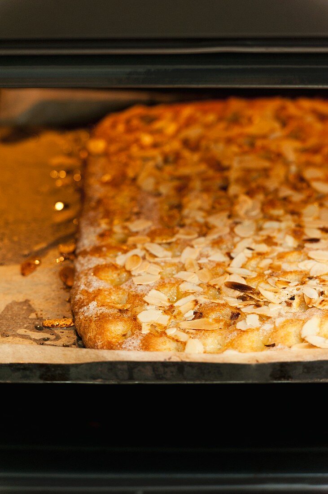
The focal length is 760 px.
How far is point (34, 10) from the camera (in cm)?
31.5
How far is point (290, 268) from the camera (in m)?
0.41
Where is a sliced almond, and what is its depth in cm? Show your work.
Location: (198, 324)
Edge pixels: (177, 324), (218, 325)
Size in pixels = √((218 − 177)² + (325 − 324)²) = 41 px
Physical size ≈ 2.0 cm
Distance = focal length × physical size / size in pixels = 760 × 2.0 / 41 = 37.1 cm
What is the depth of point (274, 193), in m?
0.48
